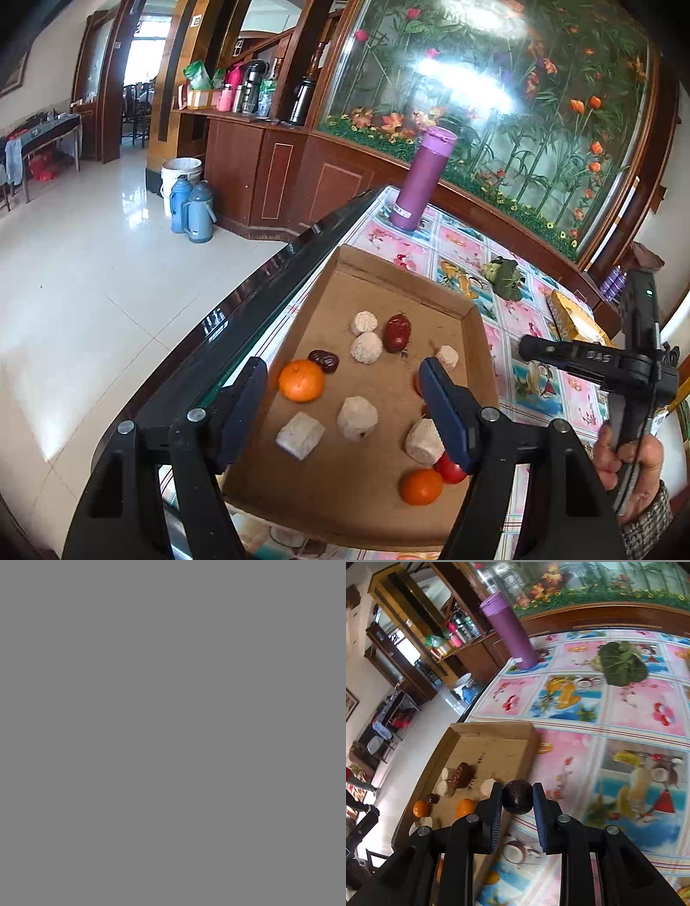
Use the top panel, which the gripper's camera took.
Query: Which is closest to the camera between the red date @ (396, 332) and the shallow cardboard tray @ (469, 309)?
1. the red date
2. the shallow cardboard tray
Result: 1
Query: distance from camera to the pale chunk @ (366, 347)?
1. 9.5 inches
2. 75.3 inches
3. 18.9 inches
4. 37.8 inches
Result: 1
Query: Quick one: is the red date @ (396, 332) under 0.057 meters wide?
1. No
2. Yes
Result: 2
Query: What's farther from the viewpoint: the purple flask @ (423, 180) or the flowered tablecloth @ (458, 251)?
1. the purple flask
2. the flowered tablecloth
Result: 2
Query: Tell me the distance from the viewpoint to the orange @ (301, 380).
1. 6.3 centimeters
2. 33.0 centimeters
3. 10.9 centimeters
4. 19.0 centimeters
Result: 4
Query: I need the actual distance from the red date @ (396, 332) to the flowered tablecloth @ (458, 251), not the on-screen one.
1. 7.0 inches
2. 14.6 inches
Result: 2
